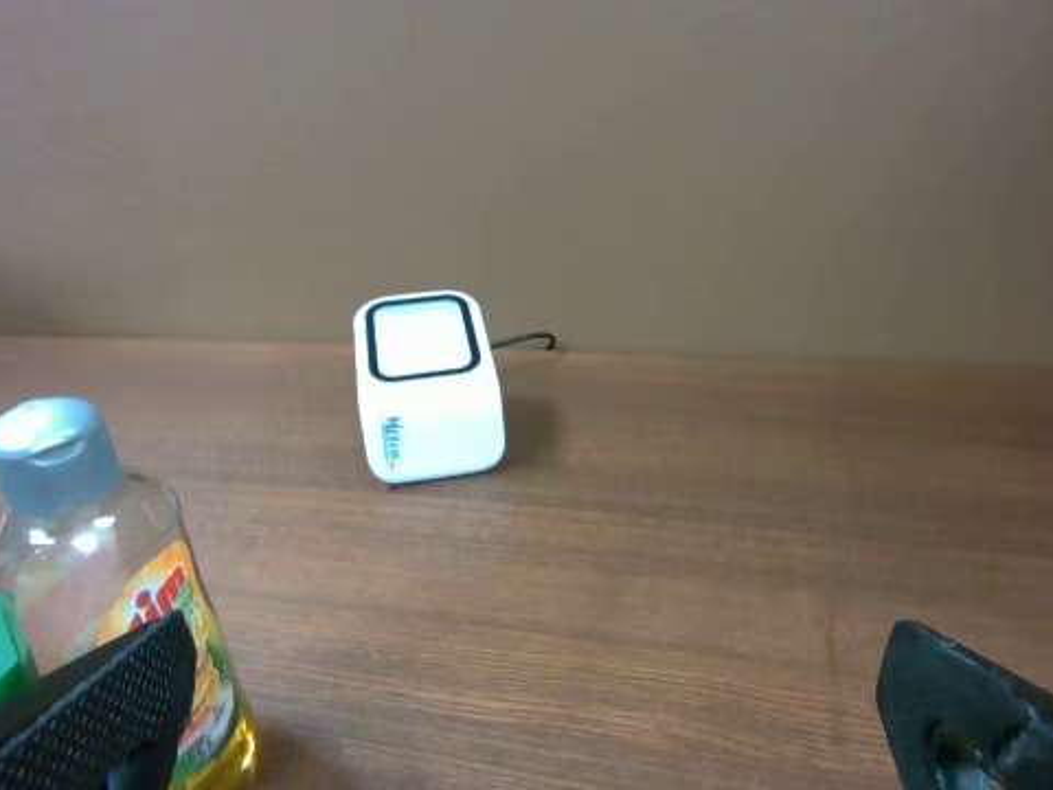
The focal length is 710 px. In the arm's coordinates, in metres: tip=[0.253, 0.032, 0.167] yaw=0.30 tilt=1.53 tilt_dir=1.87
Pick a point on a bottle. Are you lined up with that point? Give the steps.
Bottle: pixel (93, 556)
Going straight down, the gripper lands: below the image
Gap right in the image: about -0.137 m
Gap up in the image: about 0.099 m
Image right, in the arm's axes = (cos(yaw), sin(yaw)) = (cos(0.30), sin(0.30)) = (0.955, 0.296)
Image up, in the arm's axes = (-sin(yaw), cos(yaw)) = (-0.296, 0.955)
Move = gap right * image right + gap up * image up = -0.137 * (0.955, 0.296) + 0.099 * (-0.296, 0.955) = (-0.160, 0.054) m
Goal = tip + move = (0.253, 0.032) + (-0.160, 0.054) = (0.093, 0.086) m
Distance to move = sqrt((-0.160)^2 + 0.054^2) = 0.169 m
Lined up (within 0.02 m)? 0.169 >= 0.02, so no
